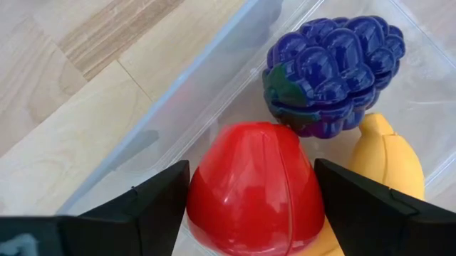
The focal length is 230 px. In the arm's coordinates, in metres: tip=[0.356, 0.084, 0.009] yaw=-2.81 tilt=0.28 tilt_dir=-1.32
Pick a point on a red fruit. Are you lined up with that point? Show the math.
Red fruit: pixel (253, 191)
Going straight down, the gripper lands at: (251, 168)
Gap right in the picture ~ -0.003 m
Gap up in the picture ~ 0.001 m
Picture right, in the arm's axes = (cos(yaw), sin(yaw)) = (cos(-2.81), sin(-2.81)) = (-0.946, -0.326)
Picture up, in the arm's axes = (-sin(yaw), cos(yaw)) = (0.326, -0.946)
Move = gap right * picture right + gap up * picture up = -0.003 * (-0.946, -0.326) + 0.001 * (0.326, -0.946) = (0.003, 0.000) m
Target = tip + move = (0.356, 0.084) + (0.003, 0.000) = (0.359, 0.084) m
Distance to move = sqrt(0.003**2 + 0.000**2) = 0.003 m
Lined up (within 0.02 m)? 0.003 < 0.02, so yes
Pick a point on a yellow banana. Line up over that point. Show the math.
Yellow banana: pixel (388, 163)
Going straight down, the gripper lands at: (251, 168)
Gap right in the picture ~ 0.057 m
Gap up in the picture ~ 0.005 m
Picture right, in the arm's axes = (cos(yaw), sin(yaw)) = (cos(-2.81), sin(-2.81)) = (-0.946, -0.326)
Picture up, in the arm's axes = (-sin(yaw), cos(yaw)) = (0.326, -0.946)
Move = gap right * picture right + gap up * picture up = 0.057 * (-0.946, -0.326) + 0.005 * (0.326, -0.946) = (-0.052, -0.023) m
Target = tip + move = (0.356, 0.084) + (-0.052, -0.023) = (0.304, 0.061) m
Distance to move = sqrt((-0.052)**2 + (-0.023)**2) = 0.057 m
Lined up before moving (within 0.02 m)? 0.057 >= 0.02, so no
